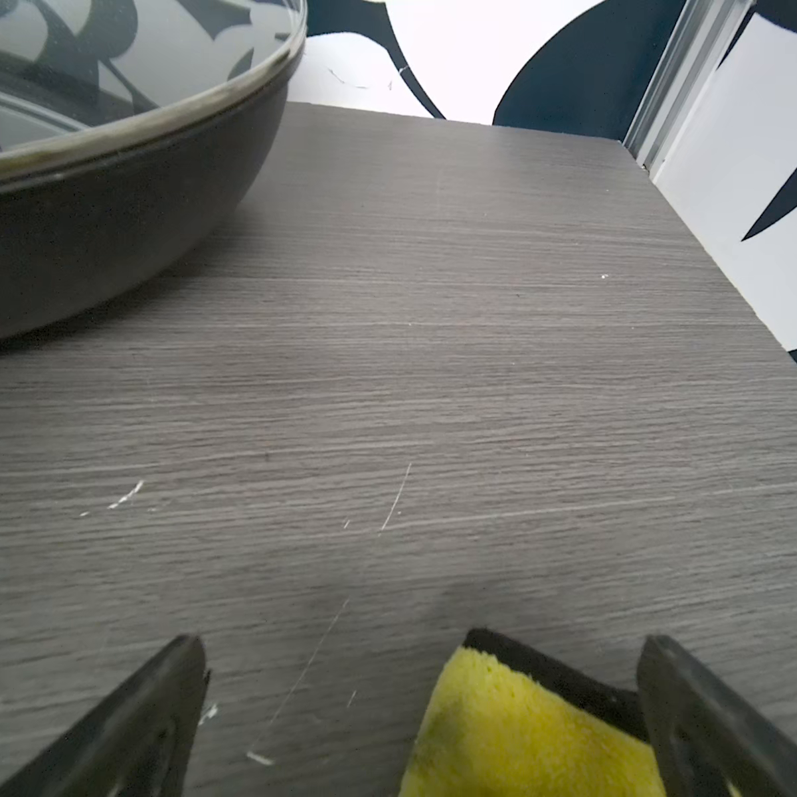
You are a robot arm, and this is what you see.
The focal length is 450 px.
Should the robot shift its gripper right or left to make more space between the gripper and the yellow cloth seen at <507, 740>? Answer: left
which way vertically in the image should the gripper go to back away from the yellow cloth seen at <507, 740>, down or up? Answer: up
